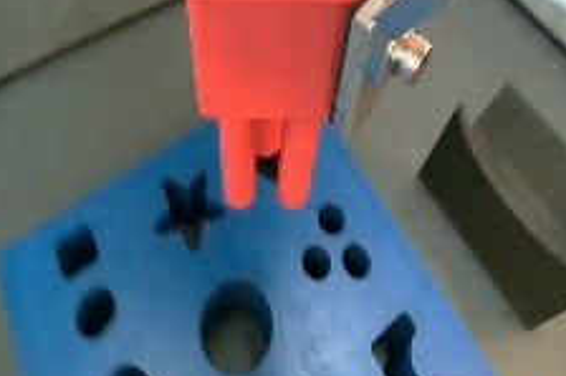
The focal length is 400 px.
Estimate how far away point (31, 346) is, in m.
0.217
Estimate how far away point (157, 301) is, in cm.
23.4
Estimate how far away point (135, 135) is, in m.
0.342
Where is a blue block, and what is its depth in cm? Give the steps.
Pixel: (122, 288)
Opposite edges: (3, 287), (435, 287)
Span in the image = 435 - 3 = 432 px
True span ~ 26.3 cm
Depth = focal length * true span / span in the image = 400 * 26.3 / 432 = 24.4 cm
